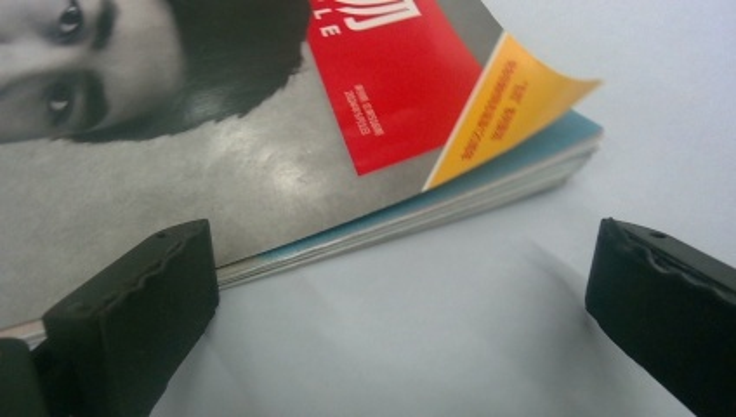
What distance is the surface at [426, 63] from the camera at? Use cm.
12.9 centimeters

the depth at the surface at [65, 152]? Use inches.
4.4 inches

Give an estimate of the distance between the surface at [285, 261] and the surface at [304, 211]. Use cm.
1.5 centimeters

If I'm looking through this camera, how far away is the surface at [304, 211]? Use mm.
106 millimeters

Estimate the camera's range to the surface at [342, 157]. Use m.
0.113 meters

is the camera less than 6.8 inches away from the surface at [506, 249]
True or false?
true

